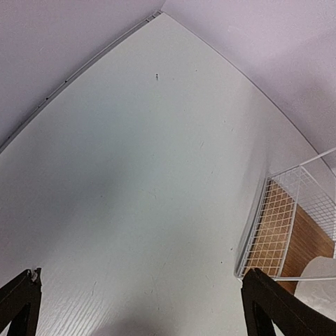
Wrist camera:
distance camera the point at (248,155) The point at (248,155) has a depth from the camera of 0.425 m.
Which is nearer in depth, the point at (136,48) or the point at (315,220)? Between the point at (136,48) and the point at (315,220), the one more in the foreground is the point at (136,48).
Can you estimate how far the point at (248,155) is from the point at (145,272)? Taking depth into account, the point at (145,272) and the point at (248,155) are 0.276 m apart.
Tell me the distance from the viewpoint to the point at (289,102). The depth of the point at (289,102) is 0.533 m.
